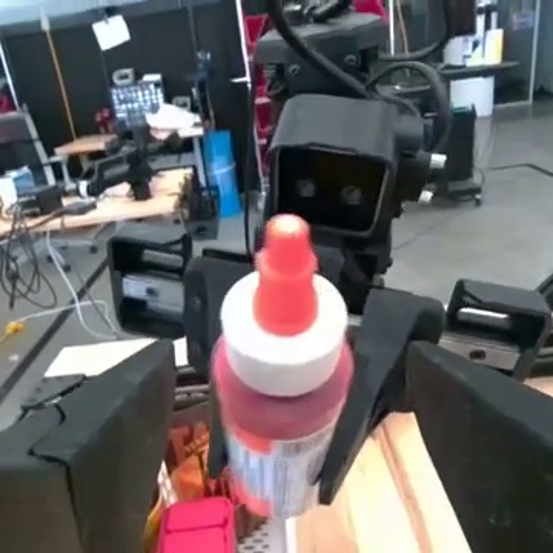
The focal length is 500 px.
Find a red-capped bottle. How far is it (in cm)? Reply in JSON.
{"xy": [281, 358], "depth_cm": 10.7}
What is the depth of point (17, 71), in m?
4.232
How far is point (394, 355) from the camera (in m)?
0.174
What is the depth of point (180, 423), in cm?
36.3
